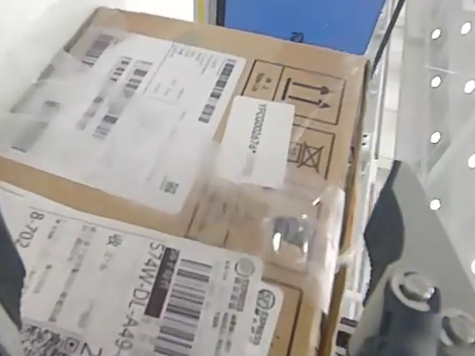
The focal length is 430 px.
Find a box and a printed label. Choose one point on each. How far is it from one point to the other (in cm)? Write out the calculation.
Box: pixel (317, 85), depth ≈ 22.8 cm
Printed label: pixel (258, 130), depth ≈ 20.8 cm
Offset in the image plane ≈ 4.3 cm
Depth offset = 22.8 - 20.8 = 2.0 cm
Total distance = √(offset in the image plane² + depth offset²) = √(4.3² + 2.0²) = 4.7 cm
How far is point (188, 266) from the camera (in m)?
0.164
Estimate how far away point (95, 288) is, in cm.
15.9
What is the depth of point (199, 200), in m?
0.183
